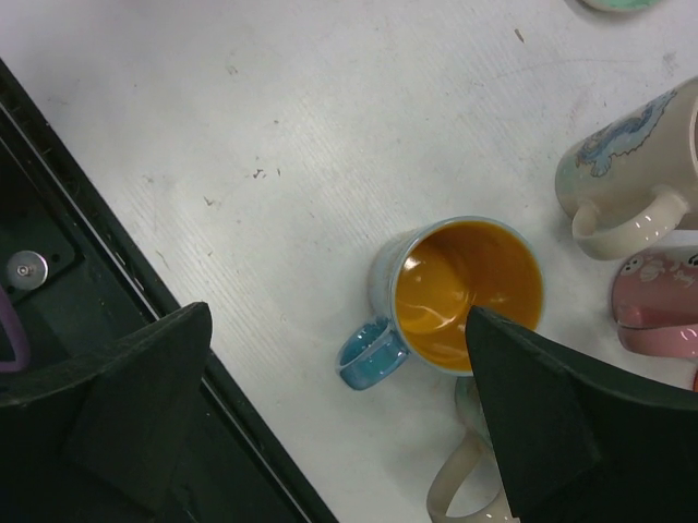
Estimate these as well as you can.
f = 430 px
[request] How big is the depth gap between the spot at pixel <261, 304> and the patterned cream mug at <633, 174>?
[A] 84 millimeters [B] 177 millimeters [C] 372 millimeters [D] 40 millimeters
[reply] [A]
[request] closer to camera: the spot at pixel <171, 62> or the spot at pixel <438, 353>?
[A] the spot at pixel <438, 353> [B] the spot at pixel <171, 62>
[reply] [A]
[request] Taking 680 millimeters as the threshold, is the blue mug at <458, 289> beyond it from the camera?
[A] Yes [B] No
[reply] [B]
[request] Estimate the camera's range to the spot at pixel <507, 22>.
[A] 343 millimeters [B] 161 millimeters [C] 235 millimeters
[reply] [A]
[request] Does the spot at pixel <390, 112> sit beyond the 190 millimeters mark from the camera?
[A] Yes [B] No
[reply] [A]
[request] 200 millimeters — is the spot at pixel <449, 402> closer than that to the camera?
[A] No [B] Yes
[reply] [A]
[request] For this image, determine the depth of the spot at pixel <578, 34>.
[A] 346 millimeters [B] 805 millimeters [C] 528 millimeters [D] 227 millimeters
[reply] [A]
